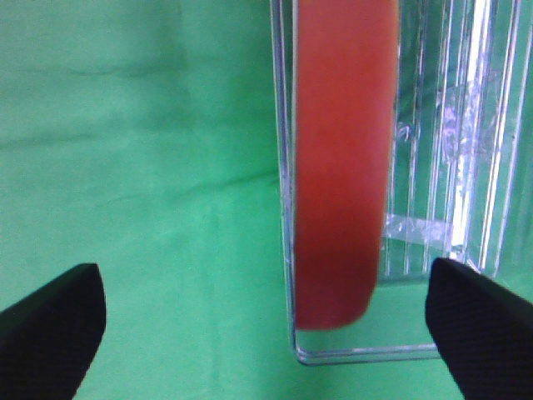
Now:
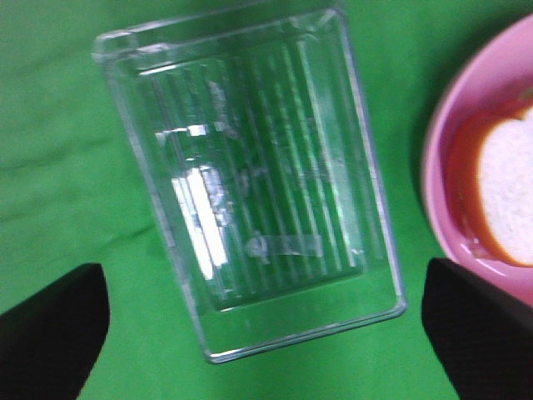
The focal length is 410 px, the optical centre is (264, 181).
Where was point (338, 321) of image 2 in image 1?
hidden
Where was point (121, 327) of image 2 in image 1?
[191, 286]
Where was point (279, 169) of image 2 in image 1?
[429, 134]
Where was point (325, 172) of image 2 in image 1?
[487, 148]
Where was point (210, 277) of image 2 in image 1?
hidden
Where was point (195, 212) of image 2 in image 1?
hidden
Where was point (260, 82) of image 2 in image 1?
[440, 10]
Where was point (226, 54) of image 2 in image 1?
out of view
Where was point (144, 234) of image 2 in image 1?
[240, 185]
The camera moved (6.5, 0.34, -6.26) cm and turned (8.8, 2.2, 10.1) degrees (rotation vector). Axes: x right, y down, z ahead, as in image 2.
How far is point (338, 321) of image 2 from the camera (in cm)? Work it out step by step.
Match in image 1: hidden, so can't triangulate
Depth by eye ~ 31.4 cm
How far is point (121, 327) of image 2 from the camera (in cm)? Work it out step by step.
Match in image 1: (191, 286)
Lens distortion: small
Corrected for the turn = (191, 286) rotated by (-8.8, -2.2, -10.1) degrees = (197, 371)
Parallax in x = 197 - 121 = 76 px
Pixels from centre = 197 - 264 = -67 px
Depth = (focal length * move right - pixels from centre * move ahead) / parallax = (410 * 6.5 - (-67) * (-6.26)) / 76 = (2665 - 419.42) / 76 = 2245.58 / 76 = 29.5 cm
